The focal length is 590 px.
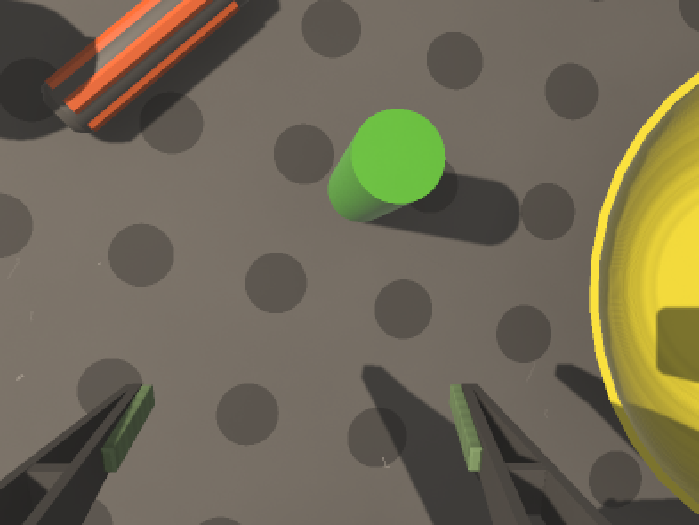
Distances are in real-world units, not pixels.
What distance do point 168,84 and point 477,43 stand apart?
0.118 metres

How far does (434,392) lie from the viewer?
22.5 centimetres

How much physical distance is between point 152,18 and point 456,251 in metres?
0.134

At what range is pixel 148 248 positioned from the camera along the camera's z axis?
213 millimetres

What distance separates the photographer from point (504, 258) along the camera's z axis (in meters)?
0.228

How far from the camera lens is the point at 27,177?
208 millimetres

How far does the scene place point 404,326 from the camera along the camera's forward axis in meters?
0.224

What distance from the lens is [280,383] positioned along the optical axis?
21.8 centimetres

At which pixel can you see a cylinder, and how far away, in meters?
(386, 166), 0.150 meters

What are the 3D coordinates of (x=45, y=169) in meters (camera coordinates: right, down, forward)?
(-0.107, -0.033, 0.208)

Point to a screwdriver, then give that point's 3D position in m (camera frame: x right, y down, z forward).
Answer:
(155,34), at (-0.063, -0.074, 0.192)

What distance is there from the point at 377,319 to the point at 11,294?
0.130 m

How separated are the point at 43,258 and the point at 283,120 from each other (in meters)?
0.098

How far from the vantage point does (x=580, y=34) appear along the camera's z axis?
232 mm

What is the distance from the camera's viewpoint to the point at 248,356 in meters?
0.217

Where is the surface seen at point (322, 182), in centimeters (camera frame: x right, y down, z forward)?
(-1.0, -3.0, 22.0)
